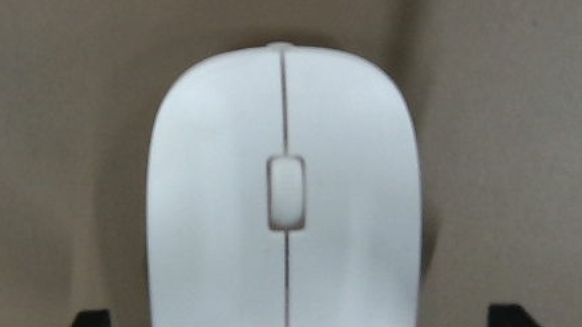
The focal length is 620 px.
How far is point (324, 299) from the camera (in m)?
0.130
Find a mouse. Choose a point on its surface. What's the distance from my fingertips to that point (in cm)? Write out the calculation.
Where the fingertips would meet: pixel (295, 320), depth: about 16.0 cm
Mouse: pixel (283, 184), depth: about 12.4 cm
Ahead = object depth - fingertip depth = 12.4 - 16.0 = -3.6 cm
Right of the fingertips: about -0.5 cm
Down from the fingertips: about -4.0 cm
Straight-line distance = sqrt(ahead^2 + right^2 + down^2) = sqrt((-3.6)^2 + (-0.5)^2 + (-4.0)^2) = 5.4 cm
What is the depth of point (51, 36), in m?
0.134
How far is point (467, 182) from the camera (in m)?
0.149
